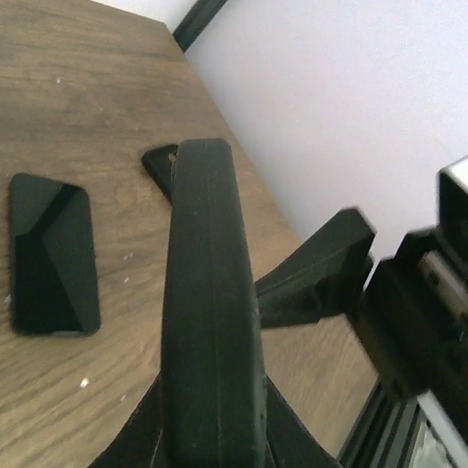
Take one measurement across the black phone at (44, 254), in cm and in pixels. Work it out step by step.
Real size ~ 7.0 cm
Endpoints: (10, 254), (94, 254)
Size in the image = 94 - 10 = 84 px
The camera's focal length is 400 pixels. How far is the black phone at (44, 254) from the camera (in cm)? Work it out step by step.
Distance = focal length * real size / size in the image = 400 * 7.0 / 84 = 33.3 cm
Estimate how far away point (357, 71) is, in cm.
60.0
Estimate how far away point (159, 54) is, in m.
0.64
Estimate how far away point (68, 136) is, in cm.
41.9
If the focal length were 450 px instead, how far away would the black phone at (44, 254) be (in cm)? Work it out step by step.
Distance = focal length * real size / size in the image = 450 * 7.0 / 84 = 37.5 cm
